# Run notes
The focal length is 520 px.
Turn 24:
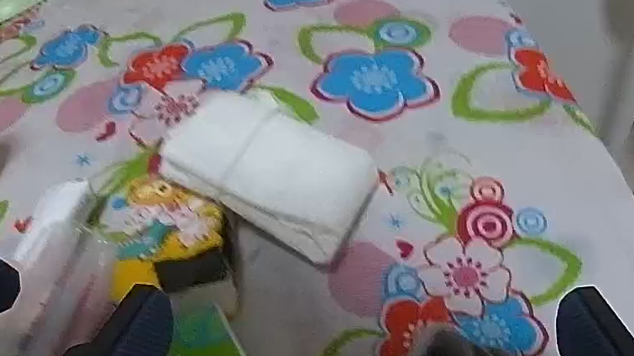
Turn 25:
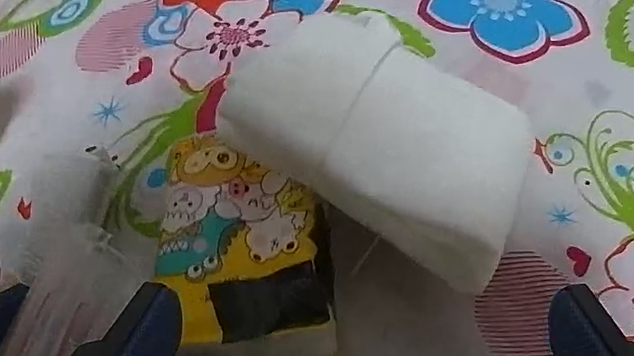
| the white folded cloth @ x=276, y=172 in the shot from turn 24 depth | 22 cm |
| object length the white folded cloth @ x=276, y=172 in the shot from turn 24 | 9 cm |
